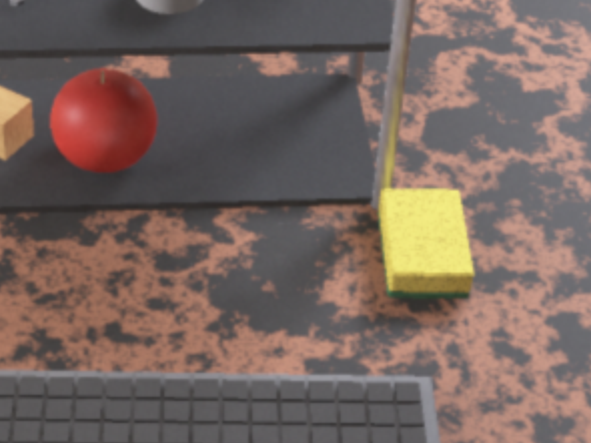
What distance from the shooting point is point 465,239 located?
1127 mm

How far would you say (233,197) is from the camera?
1171 mm

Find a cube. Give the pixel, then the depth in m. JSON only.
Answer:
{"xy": [1, 121], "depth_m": 1.165}

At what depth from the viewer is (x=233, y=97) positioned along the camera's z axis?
125.9cm

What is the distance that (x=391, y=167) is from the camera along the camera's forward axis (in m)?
1.153

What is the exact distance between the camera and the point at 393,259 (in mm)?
1107

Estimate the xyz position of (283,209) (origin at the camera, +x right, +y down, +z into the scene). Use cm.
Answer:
(-0.9, -0.9, 117.6)

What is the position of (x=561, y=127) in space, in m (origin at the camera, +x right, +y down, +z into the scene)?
(0.216, -0.077, 1.266)

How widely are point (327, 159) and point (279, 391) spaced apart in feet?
0.804

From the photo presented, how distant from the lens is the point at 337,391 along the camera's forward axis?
1.031 m

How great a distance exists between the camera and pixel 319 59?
131.4 centimetres

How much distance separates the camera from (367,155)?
121.6 cm

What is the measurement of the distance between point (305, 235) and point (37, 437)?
27.4 centimetres

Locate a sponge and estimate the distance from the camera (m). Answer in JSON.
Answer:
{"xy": [425, 243], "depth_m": 1.121}
